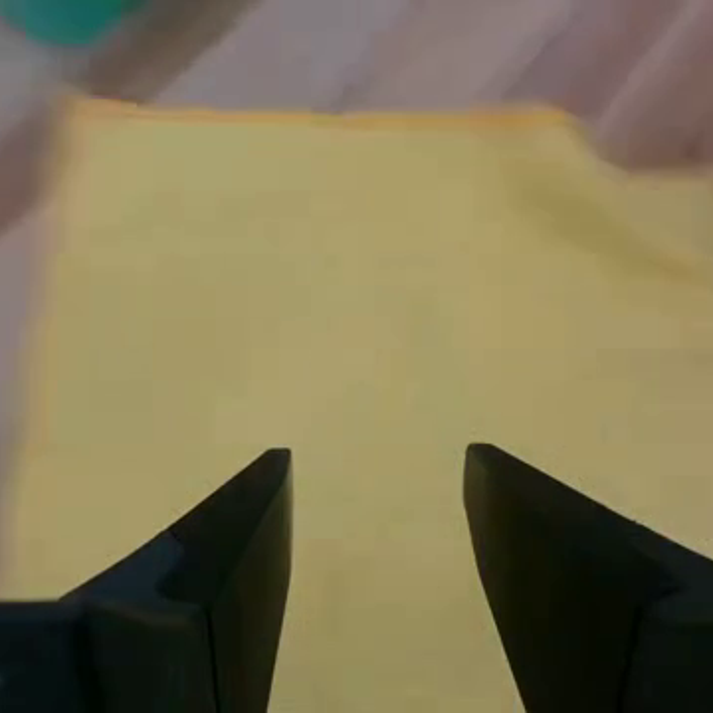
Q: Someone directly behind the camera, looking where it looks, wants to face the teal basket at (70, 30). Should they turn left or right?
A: Left
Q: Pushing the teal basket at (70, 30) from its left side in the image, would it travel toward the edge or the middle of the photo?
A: The middle
